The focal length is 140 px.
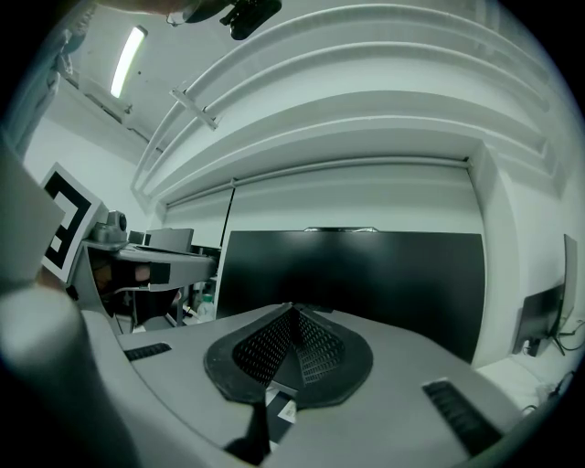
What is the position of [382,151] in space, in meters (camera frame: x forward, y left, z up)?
(0.648, -0.514, 0.482)

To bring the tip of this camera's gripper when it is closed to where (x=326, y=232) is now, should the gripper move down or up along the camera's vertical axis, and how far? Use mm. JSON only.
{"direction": "up", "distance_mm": 56}

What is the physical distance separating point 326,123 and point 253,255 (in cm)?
80.9

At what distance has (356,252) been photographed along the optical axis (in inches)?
8.10

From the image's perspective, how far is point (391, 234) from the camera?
0.627ft

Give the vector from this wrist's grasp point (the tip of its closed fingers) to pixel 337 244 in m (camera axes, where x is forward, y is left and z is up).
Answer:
(0.115, -0.080, 0.037)

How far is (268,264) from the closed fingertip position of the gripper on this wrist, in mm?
161

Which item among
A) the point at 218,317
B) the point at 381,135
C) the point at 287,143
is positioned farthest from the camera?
the point at 287,143

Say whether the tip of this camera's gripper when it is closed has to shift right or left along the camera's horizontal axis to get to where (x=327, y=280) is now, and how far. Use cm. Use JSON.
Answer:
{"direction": "right", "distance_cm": 6.1}

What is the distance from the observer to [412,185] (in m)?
0.594

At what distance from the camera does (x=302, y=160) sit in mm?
836

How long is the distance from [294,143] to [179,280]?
0.841 m

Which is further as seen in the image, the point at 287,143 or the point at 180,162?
the point at 180,162

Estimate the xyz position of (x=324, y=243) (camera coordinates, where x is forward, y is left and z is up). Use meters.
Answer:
(0.231, -0.052, -0.015)

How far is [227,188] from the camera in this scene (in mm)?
1172

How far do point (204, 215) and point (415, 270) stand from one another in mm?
1547

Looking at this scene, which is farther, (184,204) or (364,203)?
(184,204)

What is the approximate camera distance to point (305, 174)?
867mm

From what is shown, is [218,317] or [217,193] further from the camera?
[217,193]

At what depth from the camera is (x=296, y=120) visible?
2.409 ft

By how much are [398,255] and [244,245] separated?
295mm

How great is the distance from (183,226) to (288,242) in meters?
1.756

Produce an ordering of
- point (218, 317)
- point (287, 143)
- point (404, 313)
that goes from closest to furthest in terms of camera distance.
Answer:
point (404, 313) → point (218, 317) → point (287, 143)

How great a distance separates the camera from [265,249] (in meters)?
0.275

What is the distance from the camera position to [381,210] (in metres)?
0.640

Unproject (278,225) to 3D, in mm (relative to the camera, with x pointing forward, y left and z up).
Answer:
(851, 94, 57)

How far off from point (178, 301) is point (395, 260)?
545mm
